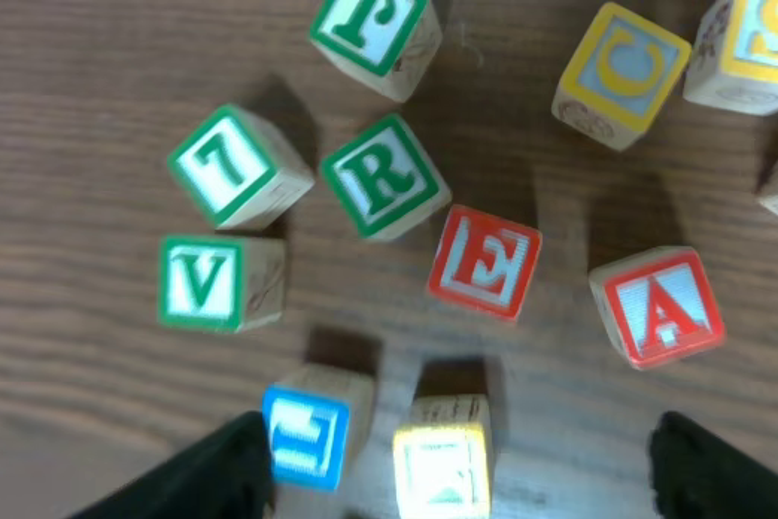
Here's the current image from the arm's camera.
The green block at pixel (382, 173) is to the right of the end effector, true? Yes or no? no
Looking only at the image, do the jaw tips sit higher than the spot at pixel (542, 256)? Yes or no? no
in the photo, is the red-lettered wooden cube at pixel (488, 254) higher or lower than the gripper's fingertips higher
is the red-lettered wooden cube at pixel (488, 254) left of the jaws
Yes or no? no
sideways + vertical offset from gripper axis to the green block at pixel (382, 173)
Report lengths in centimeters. left by 2.3 cm and up by 3.2 cm
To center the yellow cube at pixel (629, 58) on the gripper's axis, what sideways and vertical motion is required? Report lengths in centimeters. right by 5.2 cm and up by 6.5 cm
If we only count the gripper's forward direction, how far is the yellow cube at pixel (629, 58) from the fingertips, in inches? approx. 3.3 in
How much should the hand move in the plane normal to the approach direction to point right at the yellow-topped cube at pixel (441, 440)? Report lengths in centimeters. left by 0.4 cm and down by 4.5 cm
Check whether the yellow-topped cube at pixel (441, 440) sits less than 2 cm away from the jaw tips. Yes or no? no
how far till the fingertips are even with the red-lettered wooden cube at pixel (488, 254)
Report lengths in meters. approx. 0.066 m
